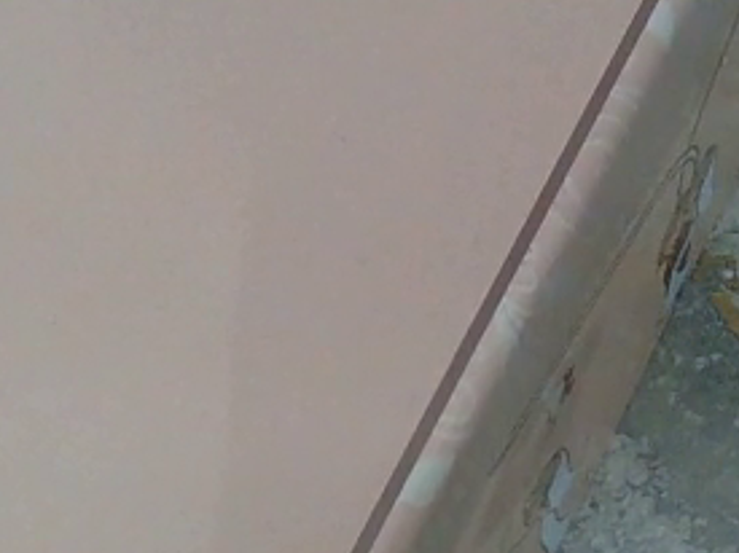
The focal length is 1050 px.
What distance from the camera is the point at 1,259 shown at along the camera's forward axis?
11.0 centimetres

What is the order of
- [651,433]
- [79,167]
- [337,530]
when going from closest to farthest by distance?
[337,530]
[79,167]
[651,433]

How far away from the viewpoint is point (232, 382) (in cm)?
9.8

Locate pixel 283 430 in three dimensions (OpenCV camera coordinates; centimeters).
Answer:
(-0.8, 1.4, 9.5)

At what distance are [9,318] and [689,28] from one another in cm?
7.3

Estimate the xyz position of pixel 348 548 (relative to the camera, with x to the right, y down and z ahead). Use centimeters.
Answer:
(-0.2, 2.4, 9.0)

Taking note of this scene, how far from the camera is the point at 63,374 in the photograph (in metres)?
0.103

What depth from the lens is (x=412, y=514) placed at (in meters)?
0.090

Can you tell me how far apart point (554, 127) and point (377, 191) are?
18 mm

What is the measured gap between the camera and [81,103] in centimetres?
11.4

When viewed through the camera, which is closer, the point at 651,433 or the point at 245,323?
the point at 245,323

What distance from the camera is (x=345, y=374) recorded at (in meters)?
0.096

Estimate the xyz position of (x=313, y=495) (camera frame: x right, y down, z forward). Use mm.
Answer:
(-5, 19, 92)

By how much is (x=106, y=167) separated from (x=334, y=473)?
0.041 meters

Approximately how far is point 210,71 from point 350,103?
0.63 inches

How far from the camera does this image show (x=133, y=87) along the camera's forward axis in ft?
0.372

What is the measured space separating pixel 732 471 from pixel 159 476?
107mm

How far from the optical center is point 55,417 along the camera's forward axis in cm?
10.2

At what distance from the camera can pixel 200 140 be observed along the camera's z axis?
0.109m

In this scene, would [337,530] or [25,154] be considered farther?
[25,154]

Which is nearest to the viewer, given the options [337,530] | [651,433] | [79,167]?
[337,530]

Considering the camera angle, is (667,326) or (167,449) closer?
(167,449)
